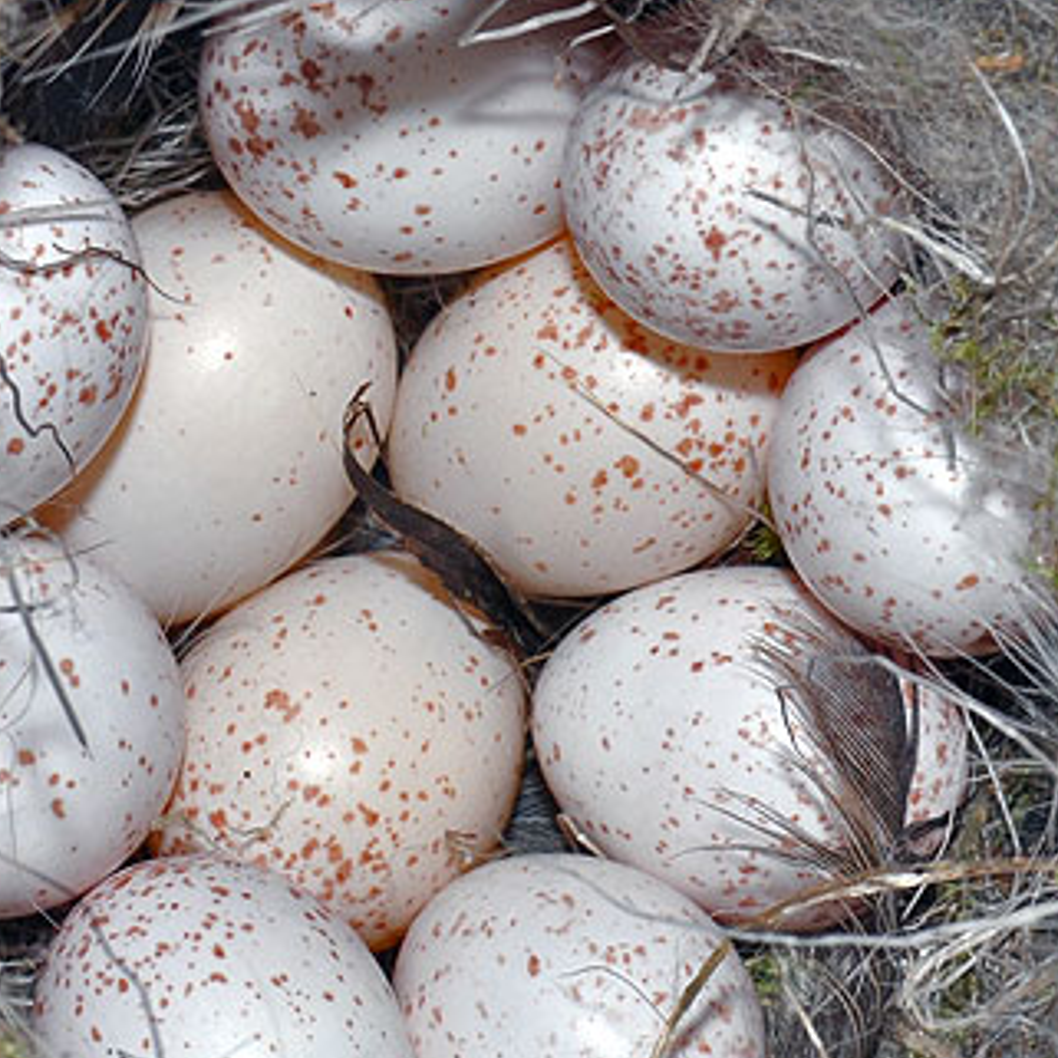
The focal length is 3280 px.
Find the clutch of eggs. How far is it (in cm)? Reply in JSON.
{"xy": [370, 654], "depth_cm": 13.6}
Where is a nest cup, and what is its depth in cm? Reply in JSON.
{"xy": [1006, 281], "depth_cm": 12.7}
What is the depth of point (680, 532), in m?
0.139
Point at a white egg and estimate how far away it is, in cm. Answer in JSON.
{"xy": [232, 413], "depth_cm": 13.6}
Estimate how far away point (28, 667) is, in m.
0.125
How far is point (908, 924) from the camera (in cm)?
13.5
